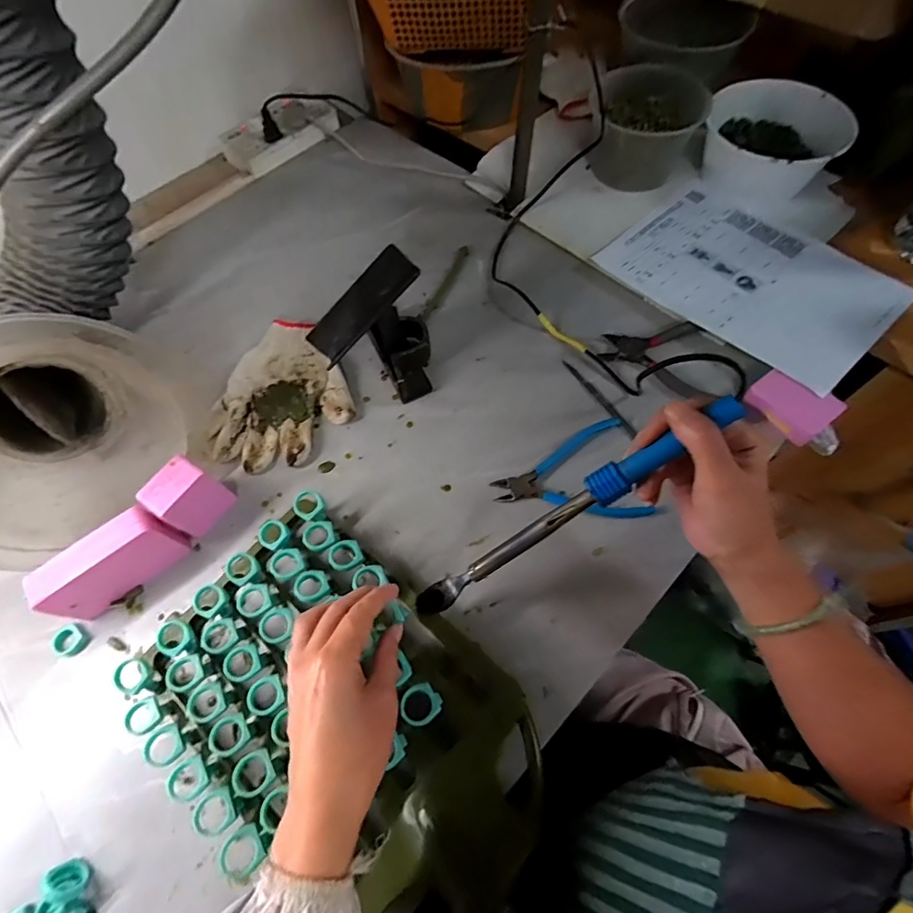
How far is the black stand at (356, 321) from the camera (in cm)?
51.0
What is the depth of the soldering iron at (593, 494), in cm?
36.2
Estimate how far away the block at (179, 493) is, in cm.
46.4
